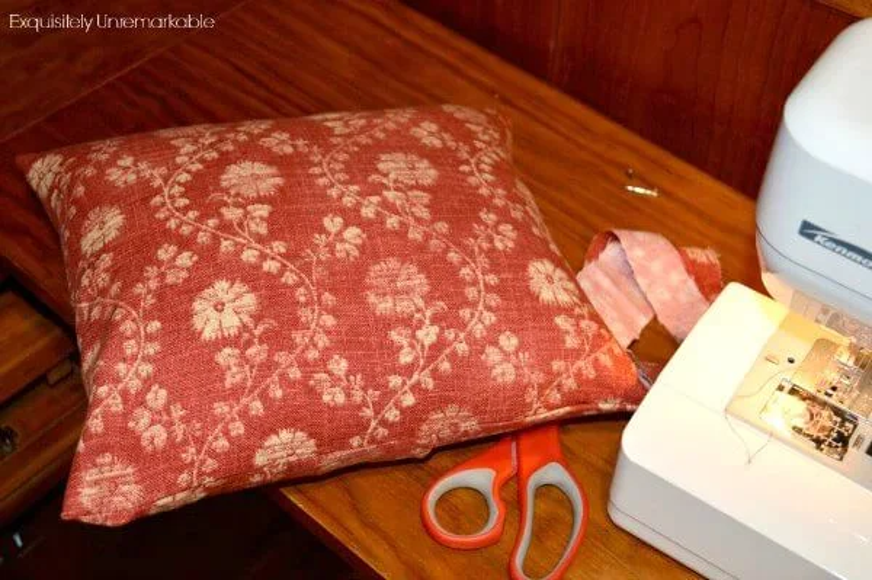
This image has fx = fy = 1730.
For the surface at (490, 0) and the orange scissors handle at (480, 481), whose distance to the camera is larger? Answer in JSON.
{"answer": "surface at (490, 0)"}
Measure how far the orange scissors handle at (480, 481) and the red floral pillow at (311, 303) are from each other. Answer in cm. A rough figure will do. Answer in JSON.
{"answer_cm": 17}
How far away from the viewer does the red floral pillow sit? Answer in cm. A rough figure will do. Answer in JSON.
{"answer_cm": 111}
